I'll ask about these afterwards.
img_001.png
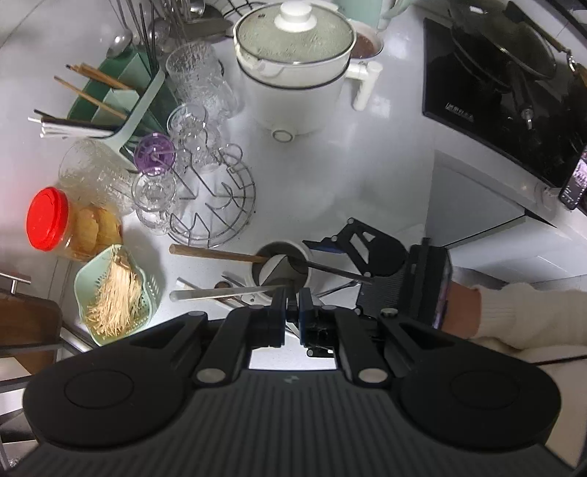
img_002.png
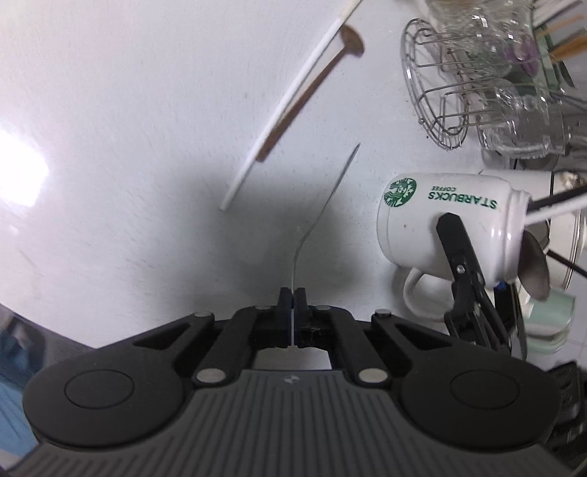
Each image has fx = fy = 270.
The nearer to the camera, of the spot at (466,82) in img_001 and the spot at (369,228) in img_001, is the spot at (369,228) in img_001.
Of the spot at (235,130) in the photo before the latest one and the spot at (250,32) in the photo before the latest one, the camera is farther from the spot at (235,130) in the photo before the latest one.
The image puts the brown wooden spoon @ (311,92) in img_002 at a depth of 6.4 inches.
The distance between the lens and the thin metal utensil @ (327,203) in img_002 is 7.3 inches.
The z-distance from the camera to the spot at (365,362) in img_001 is 2.6 inches.
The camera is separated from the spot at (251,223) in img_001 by 16.8 inches.
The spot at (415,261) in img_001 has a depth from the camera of 8.0 inches.
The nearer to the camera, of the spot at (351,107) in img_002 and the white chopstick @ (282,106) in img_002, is the white chopstick @ (282,106) in img_002.
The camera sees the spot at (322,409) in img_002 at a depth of 1.9 inches.
